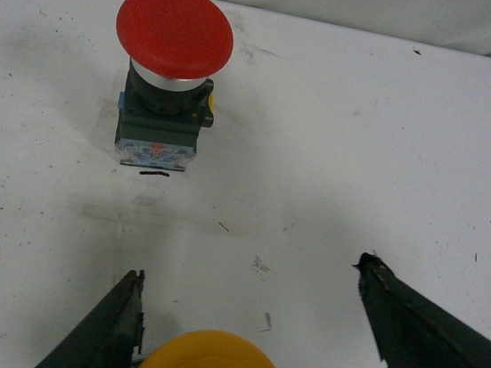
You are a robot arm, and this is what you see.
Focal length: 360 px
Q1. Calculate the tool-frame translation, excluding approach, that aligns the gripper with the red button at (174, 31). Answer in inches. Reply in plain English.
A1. The alignment correction needed for the red button at (174, 31) in the gripper's own frame is 0.7 in left and 2.3 in up.

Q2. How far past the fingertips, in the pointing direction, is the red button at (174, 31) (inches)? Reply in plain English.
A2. Along the tool axis, the red button at (174, 31) sits beyond the tool tip by 1.9 in.

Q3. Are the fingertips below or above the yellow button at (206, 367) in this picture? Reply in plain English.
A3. The fingertips appear above the yellow button at (206, 367) in the picture.

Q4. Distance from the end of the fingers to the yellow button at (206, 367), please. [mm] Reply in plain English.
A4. The gap between the jaw tips and the yellow button at (206, 367) is about 31 mm.

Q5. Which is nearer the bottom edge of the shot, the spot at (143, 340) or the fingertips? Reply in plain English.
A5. The spot at (143, 340) is closer to the bottom edge than the fingertips.

